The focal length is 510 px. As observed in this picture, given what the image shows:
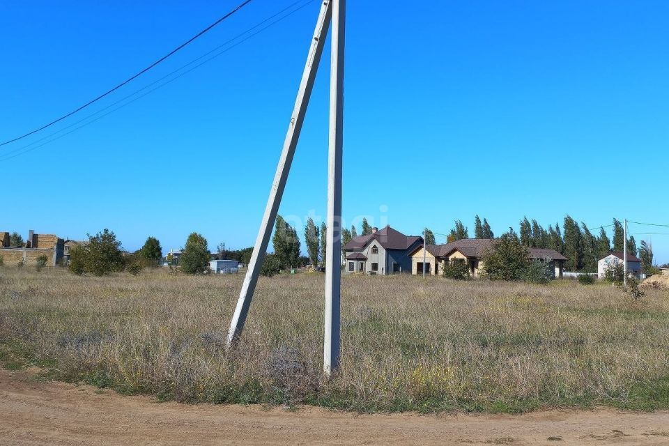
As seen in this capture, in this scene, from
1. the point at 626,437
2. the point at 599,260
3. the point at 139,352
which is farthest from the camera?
the point at 599,260

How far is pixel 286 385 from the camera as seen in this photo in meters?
6.76

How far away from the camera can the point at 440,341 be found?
35.8 feet

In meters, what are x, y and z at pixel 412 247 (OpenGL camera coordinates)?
(9.80, -3.09, -63.84)

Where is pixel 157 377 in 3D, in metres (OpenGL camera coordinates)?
(-2.47, -2.15, -7.11)

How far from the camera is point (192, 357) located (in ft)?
25.6

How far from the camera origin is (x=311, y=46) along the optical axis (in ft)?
27.1

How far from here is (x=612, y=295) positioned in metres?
24.2

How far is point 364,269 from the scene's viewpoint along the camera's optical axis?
66.0 meters

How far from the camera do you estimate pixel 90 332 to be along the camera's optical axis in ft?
35.5

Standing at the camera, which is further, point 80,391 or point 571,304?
point 571,304

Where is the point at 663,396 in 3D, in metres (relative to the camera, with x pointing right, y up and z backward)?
(4.45, -2.35, -6.91)

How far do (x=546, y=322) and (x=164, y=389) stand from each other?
1129 cm

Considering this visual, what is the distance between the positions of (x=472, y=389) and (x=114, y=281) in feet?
87.2

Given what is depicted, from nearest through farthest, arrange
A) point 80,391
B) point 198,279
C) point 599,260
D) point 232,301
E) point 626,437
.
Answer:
point 626,437, point 80,391, point 232,301, point 198,279, point 599,260

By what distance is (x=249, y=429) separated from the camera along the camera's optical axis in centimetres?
561

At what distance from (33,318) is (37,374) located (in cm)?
582

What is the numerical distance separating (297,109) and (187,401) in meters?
4.80

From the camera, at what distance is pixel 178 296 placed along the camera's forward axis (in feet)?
64.6

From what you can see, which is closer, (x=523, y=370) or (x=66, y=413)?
(x=66, y=413)

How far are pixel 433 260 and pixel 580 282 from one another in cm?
1956

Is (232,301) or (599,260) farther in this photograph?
(599,260)

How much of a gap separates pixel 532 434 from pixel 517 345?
5.56 m
